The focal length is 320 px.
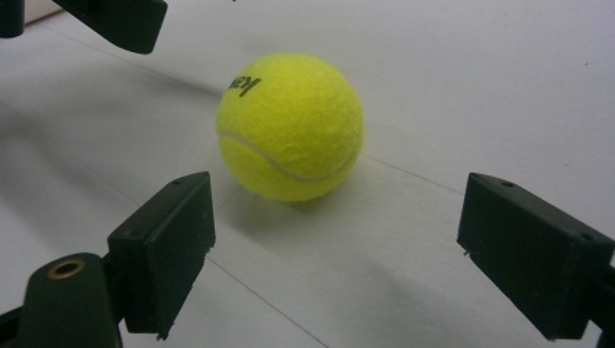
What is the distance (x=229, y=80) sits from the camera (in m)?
0.242

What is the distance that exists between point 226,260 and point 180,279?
71mm

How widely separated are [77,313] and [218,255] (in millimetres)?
95

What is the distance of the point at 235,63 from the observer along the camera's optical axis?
25.9cm

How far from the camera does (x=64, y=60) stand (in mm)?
293

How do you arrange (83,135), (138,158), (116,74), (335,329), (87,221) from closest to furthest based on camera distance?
1. (335,329)
2. (87,221)
3. (138,158)
4. (83,135)
5. (116,74)

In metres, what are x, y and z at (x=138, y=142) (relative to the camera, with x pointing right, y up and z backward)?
(-0.109, 0.021, -0.205)

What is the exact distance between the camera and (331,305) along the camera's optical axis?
0.413 ft

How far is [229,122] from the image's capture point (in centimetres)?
12.3

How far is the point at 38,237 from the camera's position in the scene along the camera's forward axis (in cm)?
16.3

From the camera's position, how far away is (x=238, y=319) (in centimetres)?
12.6

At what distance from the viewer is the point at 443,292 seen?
12.5 cm

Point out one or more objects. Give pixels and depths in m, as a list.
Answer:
- ball (290, 126): 0.115 m

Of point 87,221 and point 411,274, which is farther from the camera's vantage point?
point 87,221

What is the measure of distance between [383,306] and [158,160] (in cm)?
15.1

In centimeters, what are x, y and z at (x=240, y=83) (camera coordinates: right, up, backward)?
(-2.6, 3.6, -12.5)

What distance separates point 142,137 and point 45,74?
15.6 centimetres

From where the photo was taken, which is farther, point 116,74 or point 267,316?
point 116,74
